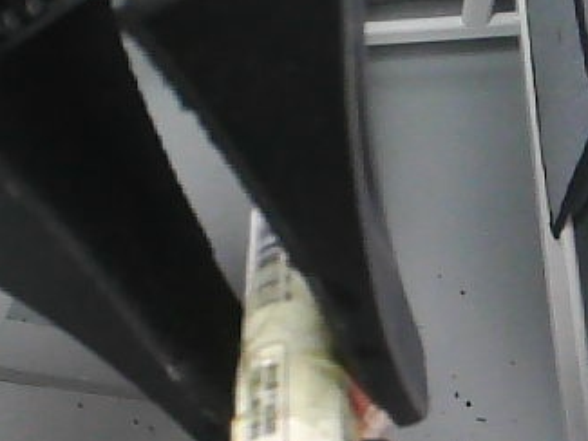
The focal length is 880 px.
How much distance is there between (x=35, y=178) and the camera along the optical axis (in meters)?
0.098

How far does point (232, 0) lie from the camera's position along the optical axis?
84mm

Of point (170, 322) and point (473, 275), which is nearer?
point (170, 322)

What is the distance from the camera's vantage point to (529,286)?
1147 mm

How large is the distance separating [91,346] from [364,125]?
44 mm

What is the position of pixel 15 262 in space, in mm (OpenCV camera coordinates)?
(-32, 5, 103)

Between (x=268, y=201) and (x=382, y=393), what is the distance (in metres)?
0.036

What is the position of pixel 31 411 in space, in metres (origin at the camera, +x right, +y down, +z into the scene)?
(-0.197, 0.143, 0.658)

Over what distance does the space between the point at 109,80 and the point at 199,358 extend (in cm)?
4.2

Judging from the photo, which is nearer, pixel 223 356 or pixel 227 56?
pixel 227 56

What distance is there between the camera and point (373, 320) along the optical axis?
0.367ft

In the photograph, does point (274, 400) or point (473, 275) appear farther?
point (473, 275)

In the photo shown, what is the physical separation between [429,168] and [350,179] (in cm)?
115.1

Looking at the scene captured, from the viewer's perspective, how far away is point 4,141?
0.096 m

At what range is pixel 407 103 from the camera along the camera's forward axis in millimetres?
1278

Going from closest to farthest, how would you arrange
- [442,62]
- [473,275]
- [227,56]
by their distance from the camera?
[227,56]
[473,275]
[442,62]

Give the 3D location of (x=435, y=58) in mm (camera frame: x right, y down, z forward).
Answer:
(204, -233, 1300)

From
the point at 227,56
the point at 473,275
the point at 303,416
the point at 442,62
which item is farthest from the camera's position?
the point at 442,62

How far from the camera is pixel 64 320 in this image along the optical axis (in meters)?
0.108

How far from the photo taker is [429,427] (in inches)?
42.94

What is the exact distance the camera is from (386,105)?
4.207ft

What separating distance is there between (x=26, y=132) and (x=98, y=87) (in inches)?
1.00
